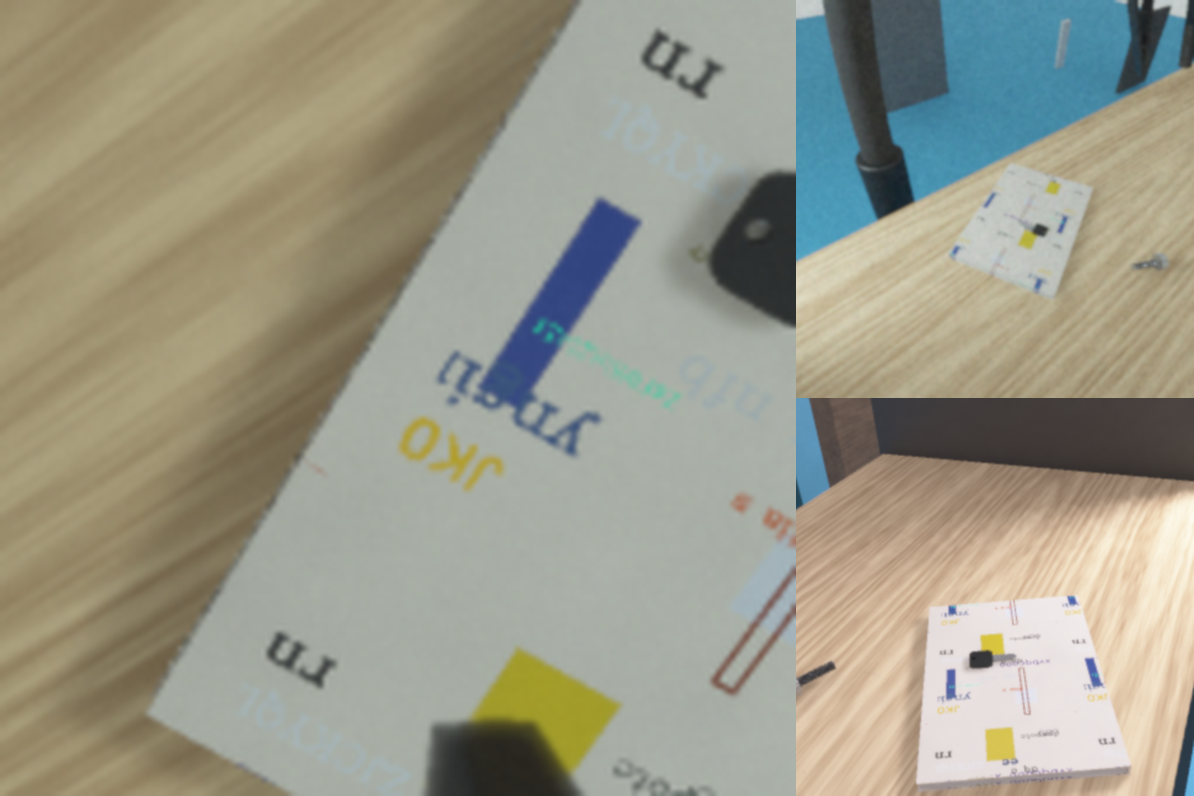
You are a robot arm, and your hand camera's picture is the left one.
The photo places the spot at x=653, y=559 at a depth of 14.6in.
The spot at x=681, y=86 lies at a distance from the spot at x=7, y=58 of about 4.6in.
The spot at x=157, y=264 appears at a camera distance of 14.4in.
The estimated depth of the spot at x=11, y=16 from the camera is 13.8in.
